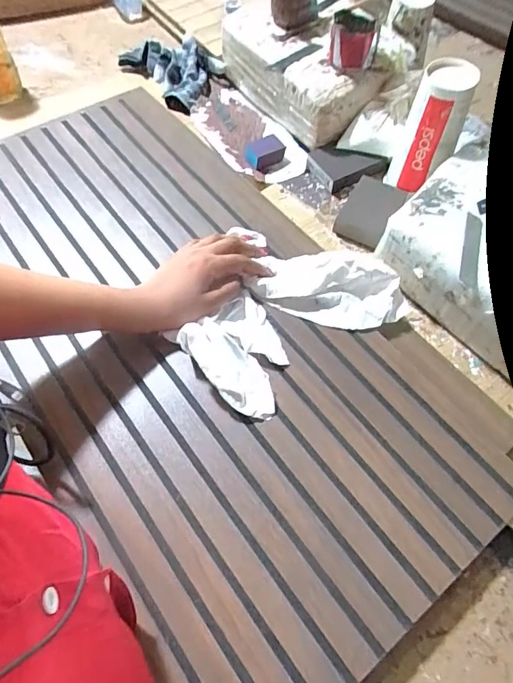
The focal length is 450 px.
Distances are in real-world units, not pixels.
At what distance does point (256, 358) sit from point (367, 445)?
144 millimetres

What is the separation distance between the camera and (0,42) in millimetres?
739

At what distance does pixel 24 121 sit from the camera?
744mm

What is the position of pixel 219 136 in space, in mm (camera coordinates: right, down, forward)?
(-61, -341, 747)

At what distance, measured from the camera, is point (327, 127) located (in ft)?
2.21

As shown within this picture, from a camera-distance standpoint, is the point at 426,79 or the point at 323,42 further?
the point at 323,42

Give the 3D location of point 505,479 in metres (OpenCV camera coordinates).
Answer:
(0.239, 0.133, 0.432)

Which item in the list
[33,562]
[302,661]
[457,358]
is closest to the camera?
[33,562]

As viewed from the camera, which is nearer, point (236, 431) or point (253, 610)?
point (253, 610)

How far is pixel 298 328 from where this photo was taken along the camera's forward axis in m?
0.51

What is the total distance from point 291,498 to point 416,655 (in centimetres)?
17.0

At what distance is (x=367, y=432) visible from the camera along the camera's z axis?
458mm

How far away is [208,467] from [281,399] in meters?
0.10

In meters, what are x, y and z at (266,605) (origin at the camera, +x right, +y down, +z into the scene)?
(0.008, 0.220, 0.375)

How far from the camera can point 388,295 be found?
52.0 cm

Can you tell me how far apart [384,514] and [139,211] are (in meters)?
0.49

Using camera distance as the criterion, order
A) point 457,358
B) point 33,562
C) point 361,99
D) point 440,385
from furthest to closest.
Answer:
1. point 361,99
2. point 457,358
3. point 440,385
4. point 33,562

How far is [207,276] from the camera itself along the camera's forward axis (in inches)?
19.16

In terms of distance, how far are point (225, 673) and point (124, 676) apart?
0.11m

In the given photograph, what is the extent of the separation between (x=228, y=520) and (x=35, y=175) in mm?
555

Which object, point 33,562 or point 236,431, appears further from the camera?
point 236,431

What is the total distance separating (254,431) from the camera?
1.475 feet

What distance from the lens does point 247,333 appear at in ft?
1.63
